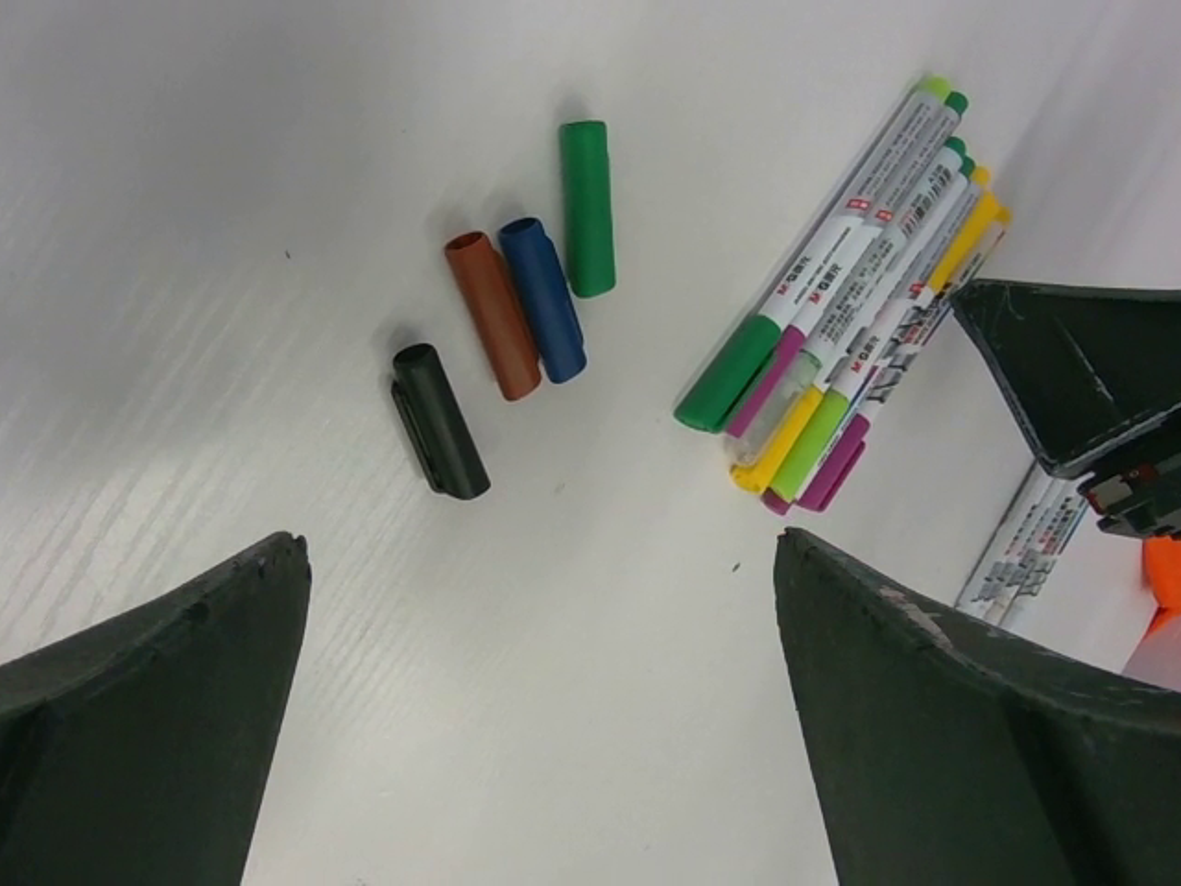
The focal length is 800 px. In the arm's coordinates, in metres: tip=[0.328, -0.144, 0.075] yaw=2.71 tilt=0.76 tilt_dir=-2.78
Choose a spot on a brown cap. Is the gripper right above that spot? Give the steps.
Brown cap: at (480, 268)
Going straight down, the gripper lands at: (395, 441)
Gap right in the image: about 0.020 m
Gap up in the image: about 0.042 m
Image right, in the arm's axes = (cos(yaw), sin(yaw)) = (cos(2.71), sin(2.71)) = (-0.908, 0.418)
Image up, in the arm's axes = (-sin(yaw), cos(yaw)) = (-0.418, -0.908)
Move = gap right * image right + gap up * image up = 0.020 * (-0.908, 0.418) + 0.042 * (-0.418, -0.908) = (-0.036, -0.030) m
New position = tip + move = (0.328, -0.144) + (-0.036, -0.030) = (0.292, -0.174) m
Distance to move = sqrt((-0.036)^2 + (-0.030)^2) = 0.047 m
Lined up (within 0.02 m)? 0.047 >= 0.02, so no
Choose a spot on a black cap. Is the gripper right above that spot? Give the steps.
Black cap: at (419, 388)
Going straight down, the gripper lands at: (395, 441)
Gap right in the image: about 0.004 m
Gap up in the image: about 0.016 m
Image right, in the arm's axes = (cos(yaw), sin(yaw)) = (cos(2.71), sin(2.71)) = (-0.908, 0.418)
Image up, in the arm's axes = (-sin(yaw), cos(yaw)) = (-0.418, -0.908)
Move = gap right * image right + gap up * image up = 0.004 * (-0.908, 0.418) + 0.016 * (-0.418, -0.908) = (-0.010, -0.013) m
New position = tip + move = (0.328, -0.144) + (-0.010, -0.013) = (0.318, -0.157) m
Distance to move = sqrt((-0.010)^2 + (-0.013)^2) = 0.016 m
Lined up (within 0.02 m)? 0.016 < 0.02, so yes
